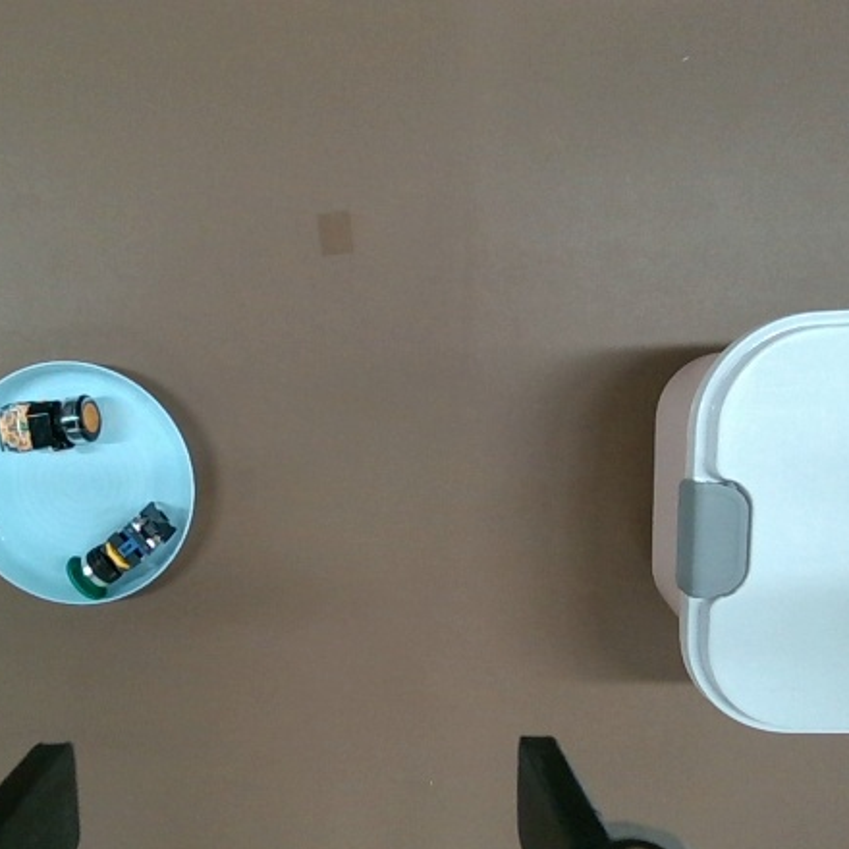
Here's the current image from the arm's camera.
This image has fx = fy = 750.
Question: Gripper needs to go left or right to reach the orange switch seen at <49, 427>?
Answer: Left.

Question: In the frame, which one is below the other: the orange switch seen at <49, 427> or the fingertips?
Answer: The fingertips.

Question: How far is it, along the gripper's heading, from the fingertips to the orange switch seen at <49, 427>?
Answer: 37.7 centimeters.

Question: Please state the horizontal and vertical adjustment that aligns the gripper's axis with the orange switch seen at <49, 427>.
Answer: Left 20.6 centimeters, up 6.1 centimeters.

